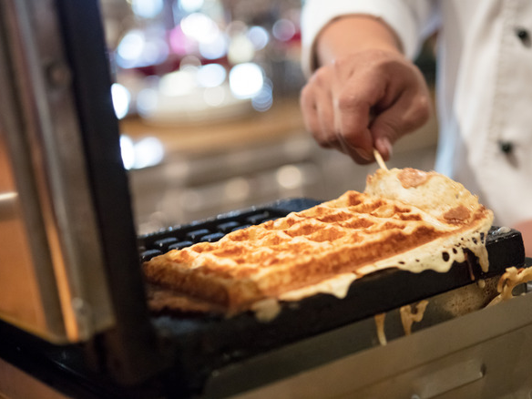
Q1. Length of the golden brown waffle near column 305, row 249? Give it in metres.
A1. 0.22 m

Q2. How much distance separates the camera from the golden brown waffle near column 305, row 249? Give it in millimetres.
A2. 642 mm

